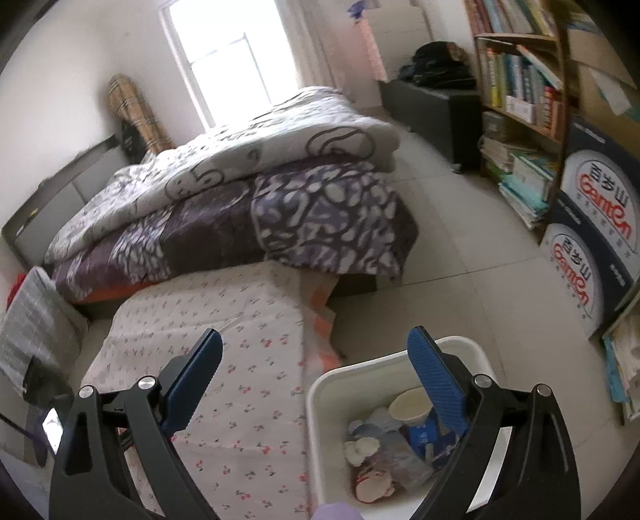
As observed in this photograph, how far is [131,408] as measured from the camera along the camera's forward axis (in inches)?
2.03

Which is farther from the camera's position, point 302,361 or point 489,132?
point 489,132

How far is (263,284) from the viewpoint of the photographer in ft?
1.386

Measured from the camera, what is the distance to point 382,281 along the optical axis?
2.246ft

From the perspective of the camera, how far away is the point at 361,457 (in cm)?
29.6

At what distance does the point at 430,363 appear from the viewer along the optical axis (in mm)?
86

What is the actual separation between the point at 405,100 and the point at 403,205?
49.47 inches

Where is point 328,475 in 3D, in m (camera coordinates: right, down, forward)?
(0.015, 0.242, 0.206)

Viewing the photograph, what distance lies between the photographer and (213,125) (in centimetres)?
214.4

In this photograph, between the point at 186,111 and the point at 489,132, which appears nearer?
the point at 489,132

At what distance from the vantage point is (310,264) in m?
0.483

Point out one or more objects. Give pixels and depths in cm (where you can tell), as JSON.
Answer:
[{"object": "dark bench", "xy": [436, 109], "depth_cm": 85.8}, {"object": "grey cloth", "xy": [35, 321]}, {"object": "white bin", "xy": [320, 396], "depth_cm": 27.4}, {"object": "purple patterned quilt", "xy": [320, 211], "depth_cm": 43.5}, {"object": "bookshelf", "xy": [520, 99]}, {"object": "paper cup", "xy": [411, 406], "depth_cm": 34.5}]

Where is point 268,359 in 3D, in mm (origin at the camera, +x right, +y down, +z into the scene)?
(-63, 128, 315)

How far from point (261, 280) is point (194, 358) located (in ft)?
1.152

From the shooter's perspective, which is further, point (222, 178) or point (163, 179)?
point (163, 179)

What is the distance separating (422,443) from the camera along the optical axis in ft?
1.099

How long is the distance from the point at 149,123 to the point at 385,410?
2957mm

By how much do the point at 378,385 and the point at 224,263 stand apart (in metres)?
0.391
